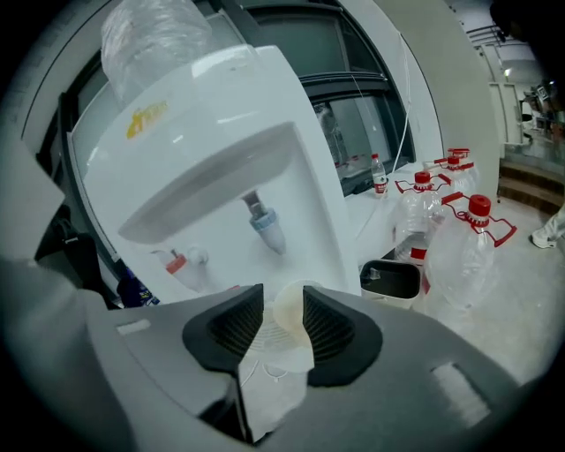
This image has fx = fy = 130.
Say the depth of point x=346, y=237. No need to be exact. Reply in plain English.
The distance from the camera to point x=346, y=237 is 0.15 metres.
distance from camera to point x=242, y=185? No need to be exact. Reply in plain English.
The camera is separated from point x=242, y=185 by 0.13 metres.
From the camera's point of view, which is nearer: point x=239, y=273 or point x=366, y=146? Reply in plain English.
Between point x=239, y=273 and point x=366, y=146, the lens is nearest to point x=239, y=273.
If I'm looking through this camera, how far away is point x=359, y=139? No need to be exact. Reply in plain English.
The picture puts point x=359, y=139 at a depth of 1.11 metres.
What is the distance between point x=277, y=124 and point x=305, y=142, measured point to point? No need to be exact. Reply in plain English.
The distance separating point x=277, y=124 and point x=305, y=142 is roughly 0.03 metres.
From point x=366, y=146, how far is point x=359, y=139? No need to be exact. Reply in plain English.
Taking depth into account, point x=366, y=146 and point x=359, y=139 are 0.12 metres apart.
